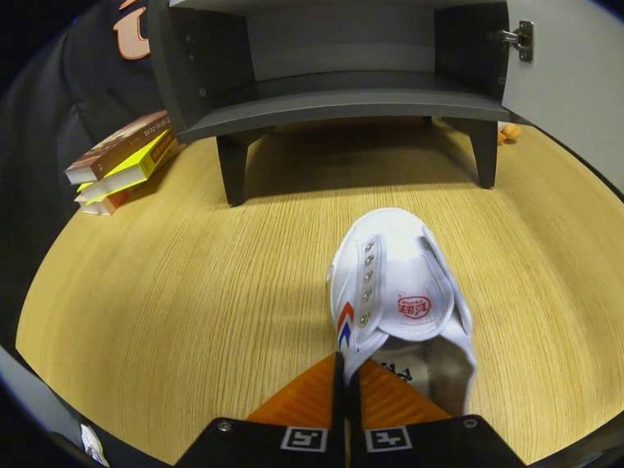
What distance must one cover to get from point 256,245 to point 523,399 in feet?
0.967

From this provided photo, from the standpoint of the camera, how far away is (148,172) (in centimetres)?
37.9

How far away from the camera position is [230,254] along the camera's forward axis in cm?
27.4

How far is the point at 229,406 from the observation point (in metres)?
0.158

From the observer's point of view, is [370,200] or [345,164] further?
[345,164]

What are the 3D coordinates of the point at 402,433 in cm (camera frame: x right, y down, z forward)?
(2.5, 7.1, 5.7)

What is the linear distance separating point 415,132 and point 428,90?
0.622ft

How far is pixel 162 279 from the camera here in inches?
10.45

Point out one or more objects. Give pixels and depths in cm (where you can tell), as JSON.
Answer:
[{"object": "shoe cabinet", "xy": [332, 103], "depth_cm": 22.4}, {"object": "wooden tabletop", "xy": [162, 302], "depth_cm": 24.2}, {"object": "white canvas shoe", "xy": [400, 287]}]

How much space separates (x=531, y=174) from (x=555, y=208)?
91mm

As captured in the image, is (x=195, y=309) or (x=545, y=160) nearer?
(x=195, y=309)

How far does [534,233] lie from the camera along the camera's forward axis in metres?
0.224

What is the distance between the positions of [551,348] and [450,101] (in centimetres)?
28.4

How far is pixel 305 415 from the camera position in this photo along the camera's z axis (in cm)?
8.0

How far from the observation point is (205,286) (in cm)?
24.8

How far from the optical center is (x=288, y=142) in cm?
45.9

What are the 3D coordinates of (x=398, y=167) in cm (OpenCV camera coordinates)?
(11.7, -10.8, 34.8)

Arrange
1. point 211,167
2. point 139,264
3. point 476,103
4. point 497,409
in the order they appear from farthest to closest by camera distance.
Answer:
point 211,167
point 139,264
point 476,103
point 497,409
